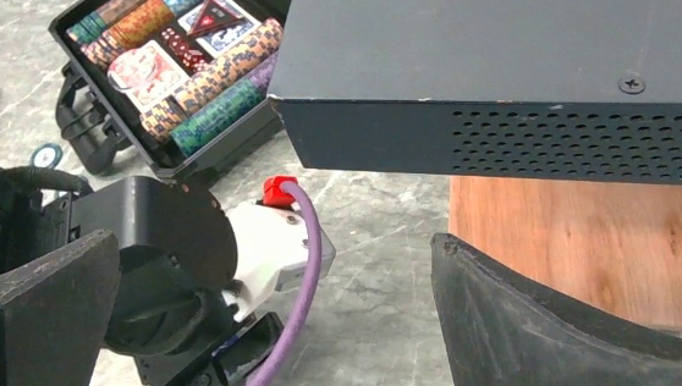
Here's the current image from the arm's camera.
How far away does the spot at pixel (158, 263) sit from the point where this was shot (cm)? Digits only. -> 21.6
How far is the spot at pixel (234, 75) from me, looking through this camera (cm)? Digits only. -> 53.9
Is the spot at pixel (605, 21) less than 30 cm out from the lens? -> Yes.
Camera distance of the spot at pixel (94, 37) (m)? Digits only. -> 0.607
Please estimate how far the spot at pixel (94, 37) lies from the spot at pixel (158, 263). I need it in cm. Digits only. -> 49.9
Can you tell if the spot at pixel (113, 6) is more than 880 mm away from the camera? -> No.
